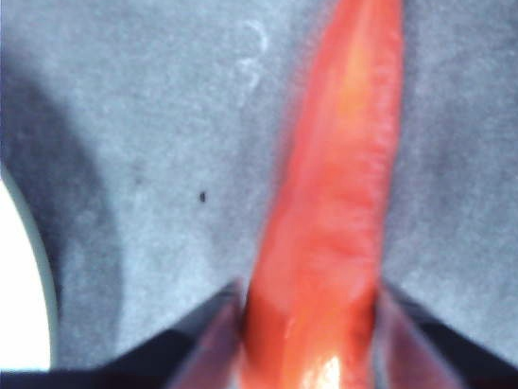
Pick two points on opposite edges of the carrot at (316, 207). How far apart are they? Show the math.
True size ≈ 3.2 cm
Opposite edges: (274, 203), (384, 214)
Size in pixels = √((384 − 274)² + (214 − 203)²) = 111 px
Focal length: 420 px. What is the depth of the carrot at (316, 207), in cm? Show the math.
Distance from the camera = focal length × true size / size in pixels = 420 × 3.2 / 111 = 12.1 cm
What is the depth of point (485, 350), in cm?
9.9
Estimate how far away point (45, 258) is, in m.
0.15
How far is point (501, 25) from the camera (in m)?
0.14
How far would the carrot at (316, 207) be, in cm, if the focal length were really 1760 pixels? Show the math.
Distance from the camera = focal length × true size / size in pixels = 1760 × 3.2 / 111 = 50.7 cm
